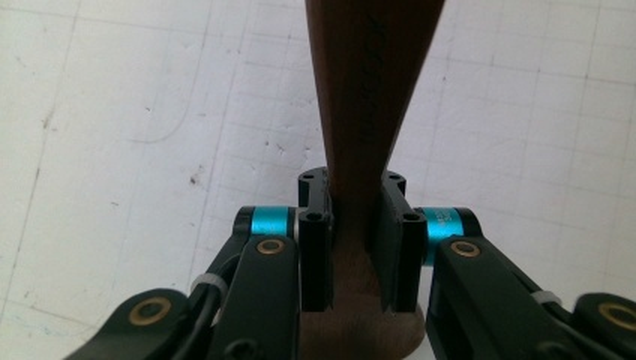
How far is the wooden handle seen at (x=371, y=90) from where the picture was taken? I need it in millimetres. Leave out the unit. 58
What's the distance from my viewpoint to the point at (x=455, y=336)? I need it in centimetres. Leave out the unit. 6.4
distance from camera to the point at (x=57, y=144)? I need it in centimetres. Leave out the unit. 22.0
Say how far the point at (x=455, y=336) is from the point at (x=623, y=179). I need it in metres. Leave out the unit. 0.170
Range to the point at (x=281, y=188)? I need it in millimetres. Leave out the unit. 194
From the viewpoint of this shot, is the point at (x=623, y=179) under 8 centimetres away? no
